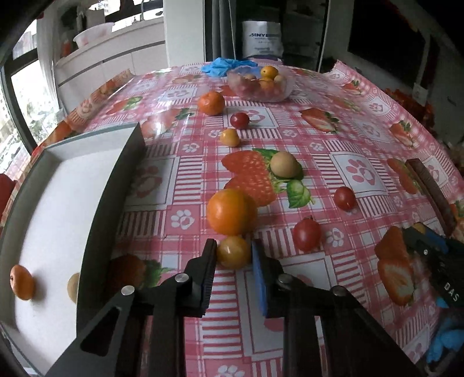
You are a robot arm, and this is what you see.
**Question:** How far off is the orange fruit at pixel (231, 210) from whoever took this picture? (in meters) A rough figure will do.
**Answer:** 0.12

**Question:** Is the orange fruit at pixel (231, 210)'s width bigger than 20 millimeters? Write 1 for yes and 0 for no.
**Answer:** 1

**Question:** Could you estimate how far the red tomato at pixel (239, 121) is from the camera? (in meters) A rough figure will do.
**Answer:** 0.21

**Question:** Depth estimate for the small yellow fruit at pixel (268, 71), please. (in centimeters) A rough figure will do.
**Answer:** 28

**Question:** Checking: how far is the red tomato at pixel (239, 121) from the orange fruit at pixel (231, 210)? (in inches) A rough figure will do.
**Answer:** 6

